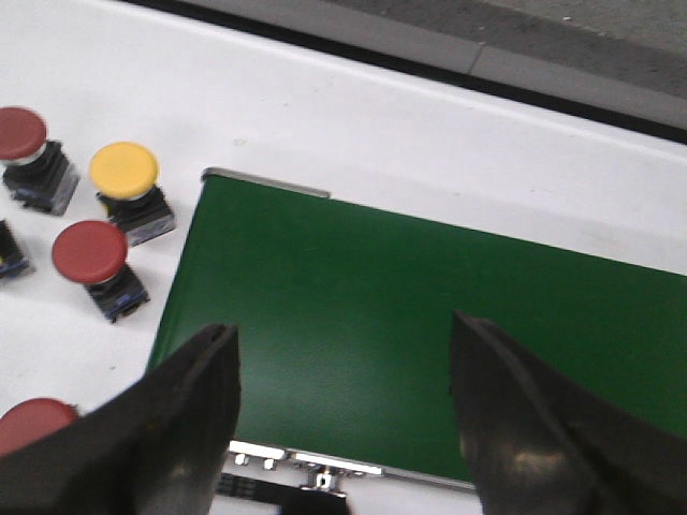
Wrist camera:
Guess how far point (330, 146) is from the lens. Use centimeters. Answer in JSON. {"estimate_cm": 42.9}
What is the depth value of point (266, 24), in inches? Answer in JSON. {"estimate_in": 18.4}
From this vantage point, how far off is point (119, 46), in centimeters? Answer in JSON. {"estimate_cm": 43.9}
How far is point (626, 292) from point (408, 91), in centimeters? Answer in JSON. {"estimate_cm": 24.3}
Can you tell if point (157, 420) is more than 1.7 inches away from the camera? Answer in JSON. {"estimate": true}
